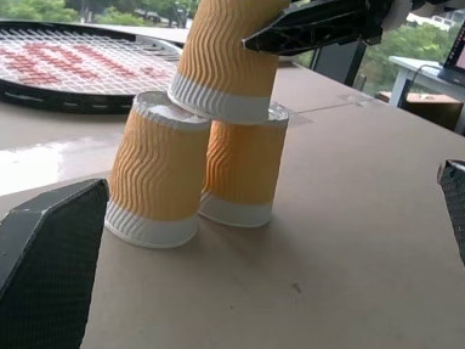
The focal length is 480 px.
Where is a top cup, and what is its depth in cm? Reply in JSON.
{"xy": [224, 80], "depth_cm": 28.7}
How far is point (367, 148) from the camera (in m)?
0.585
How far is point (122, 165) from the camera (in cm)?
29.3
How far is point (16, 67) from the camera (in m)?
0.484
